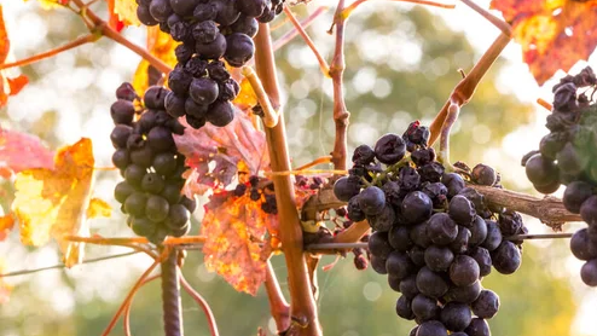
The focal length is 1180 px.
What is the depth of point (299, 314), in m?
0.728
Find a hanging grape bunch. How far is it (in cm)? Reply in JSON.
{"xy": [434, 260], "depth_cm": 58.4}
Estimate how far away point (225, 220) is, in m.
0.751
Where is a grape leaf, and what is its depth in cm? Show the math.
Position in the image: (58, 201)
Edges: (45, 243), (79, 140)
Size in pixels = √((79 − 45)² + (243 − 140)²) = 108 px
True size ≈ 7.6 cm
Distance = focal length × true size ÷ size in pixels = 1180 × 7.6 ÷ 108 = 83.0 cm
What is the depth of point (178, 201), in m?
0.773
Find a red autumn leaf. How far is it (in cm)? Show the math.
Position in the image: (236, 241)
Edges: (225, 192), (248, 293)
Size in pixels = √((248 − 225)² + (293 − 192)²) = 104 px
True size ≈ 6.6 cm
Distance = focal length × true size ÷ size in pixels = 1180 × 6.6 ÷ 104 = 74.9 cm
